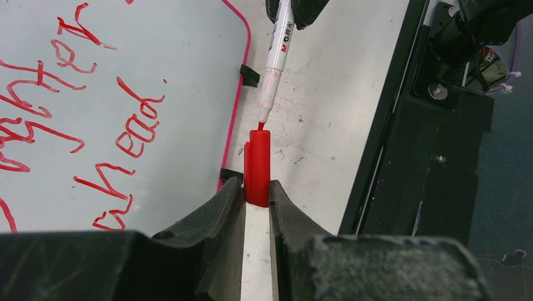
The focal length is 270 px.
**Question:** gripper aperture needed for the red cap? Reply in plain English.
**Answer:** To fit around the red cap, the fingers should spread 0.013 m.

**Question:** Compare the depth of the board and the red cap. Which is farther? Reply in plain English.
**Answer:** Comparing how far the board and the red cap are from the camera, the farther is the board.

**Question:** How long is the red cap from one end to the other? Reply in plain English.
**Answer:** Taking its longest dimension, the red cap measures about 0.037 m.

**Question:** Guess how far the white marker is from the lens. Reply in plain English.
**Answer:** The range from the camera to the white marker is 0.133 m.

